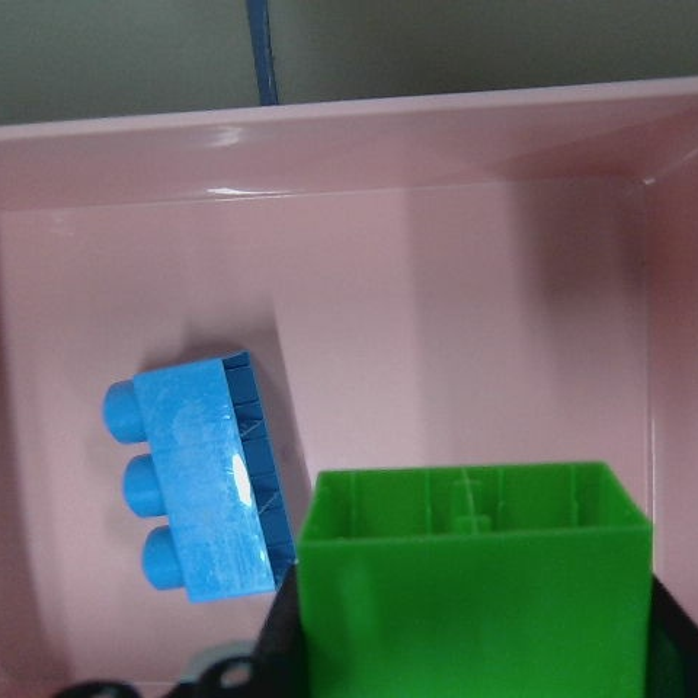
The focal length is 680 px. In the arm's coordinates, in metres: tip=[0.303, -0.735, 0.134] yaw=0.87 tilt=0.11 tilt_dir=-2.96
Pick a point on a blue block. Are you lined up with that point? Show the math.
Blue block: pixel (207, 476)
Going straight down, the gripper lands at: (465, 592)
Gap right in the image ≈ -0.100 m
Gap up in the image ≈ 0.006 m
Image right, in the arm's axes = (cos(yaw), sin(yaw)) = (cos(0.87), sin(0.87)) = (0.645, 0.764)
Image up, in the arm's axes = (-sin(yaw), cos(yaw)) = (-0.764, 0.645)
Move = gap right × image right + gap up × image up = -0.100 × (0.645, 0.764) + 0.006 × (-0.764, 0.645) = (-0.069, -0.073) m
New position = tip + move = (0.303, -0.735) + (-0.069, -0.073) = (0.234, -0.808) m
Length of the move = √((-0.069)² + (-0.073)²) = 0.100 m
Lined up (within 0.02 m)? 0.100 ≥ 0.02, so no
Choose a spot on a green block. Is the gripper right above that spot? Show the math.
Green block: pixel (486, 580)
Going straight down, the gripper lands at: (465, 592)
Gap right in the image ≈ 0.004 m
Gap up in the image ≈ 0.019 m
Image right, in the arm's axes = (cos(yaw), sin(yaw)) = (cos(0.87), sin(0.87)) = (0.645, 0.764)
Image up, in the arm's axes = (-sin(yaw), cos(yaw)) = (-0.764, 0.645)
Move = gap right × image right + gap up × image up = 0.004 × (0.645, 0.764) + 0.019 × (-0.764, 0.645) = (-0.012, 0.015) m
New position = tip + move = (0.303, -0.735) + (-0.012, 0.015) = (0.291, -0.720) m
Length of the move = √((-0.012)² + 0.015²) = 0.019 m
Lined up (within 0.02 m)? 0.019 < 0.02, so yes
